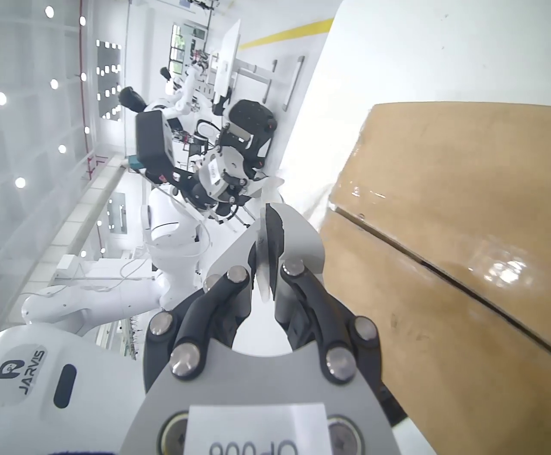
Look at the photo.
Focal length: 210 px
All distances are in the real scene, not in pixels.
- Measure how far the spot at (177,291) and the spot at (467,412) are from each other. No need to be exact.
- About 49 cm.
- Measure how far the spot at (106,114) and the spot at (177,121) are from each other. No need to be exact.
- About 552 cm.
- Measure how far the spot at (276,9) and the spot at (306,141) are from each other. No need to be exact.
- About 295 cm.
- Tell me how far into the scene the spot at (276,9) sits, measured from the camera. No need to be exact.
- About 238 cm.
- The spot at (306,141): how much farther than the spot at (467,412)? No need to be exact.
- About 51 cm.
